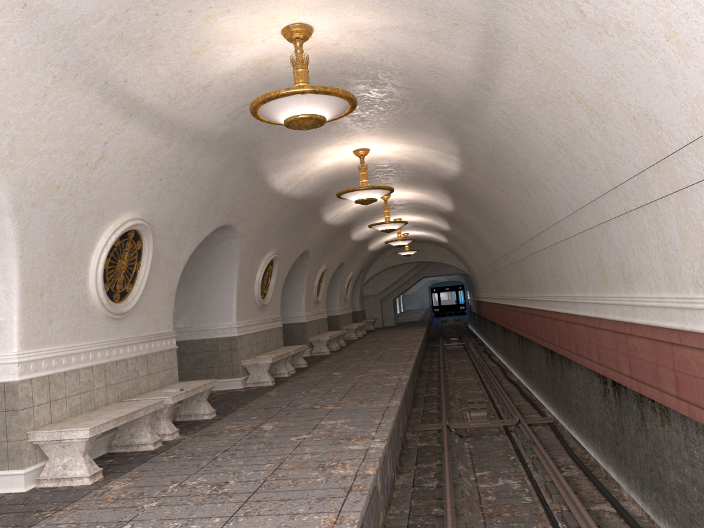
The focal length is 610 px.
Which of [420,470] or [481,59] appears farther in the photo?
[420,470]

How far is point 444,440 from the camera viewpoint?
924 cm

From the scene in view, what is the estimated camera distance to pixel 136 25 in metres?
4.86

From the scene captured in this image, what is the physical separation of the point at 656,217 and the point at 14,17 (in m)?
4.81

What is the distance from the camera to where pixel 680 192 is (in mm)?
4140

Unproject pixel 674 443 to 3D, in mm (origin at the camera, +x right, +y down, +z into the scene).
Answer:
(2806, 1557, 5299)

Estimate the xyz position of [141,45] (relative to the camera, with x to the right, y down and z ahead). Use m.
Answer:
(-1.77, -1.84, 5.14)

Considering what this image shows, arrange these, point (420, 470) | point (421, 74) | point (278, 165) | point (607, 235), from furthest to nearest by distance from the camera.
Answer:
1. point (278, 165)
2. point (420, 470)
3. point (421, 74)
4. point (607, 235)

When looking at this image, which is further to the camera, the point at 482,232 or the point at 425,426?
the point at 482,232

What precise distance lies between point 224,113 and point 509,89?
10.6 ft

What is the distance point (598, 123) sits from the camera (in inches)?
191

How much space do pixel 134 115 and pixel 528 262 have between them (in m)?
7.80

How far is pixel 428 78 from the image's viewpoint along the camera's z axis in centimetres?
668

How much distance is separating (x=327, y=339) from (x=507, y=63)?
12.8 meters

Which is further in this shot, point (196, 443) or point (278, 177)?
point (278, 177)

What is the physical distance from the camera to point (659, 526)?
5718 mm

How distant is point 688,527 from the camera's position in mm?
5175

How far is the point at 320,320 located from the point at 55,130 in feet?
47.8

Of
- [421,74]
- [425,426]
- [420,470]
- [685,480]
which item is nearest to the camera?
[685,480]

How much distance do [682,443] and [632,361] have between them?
0.98m

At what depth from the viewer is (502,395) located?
13279mm

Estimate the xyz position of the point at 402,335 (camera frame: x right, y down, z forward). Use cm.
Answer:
(188, 267, 2267)

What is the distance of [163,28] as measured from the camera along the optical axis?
5.07 meters
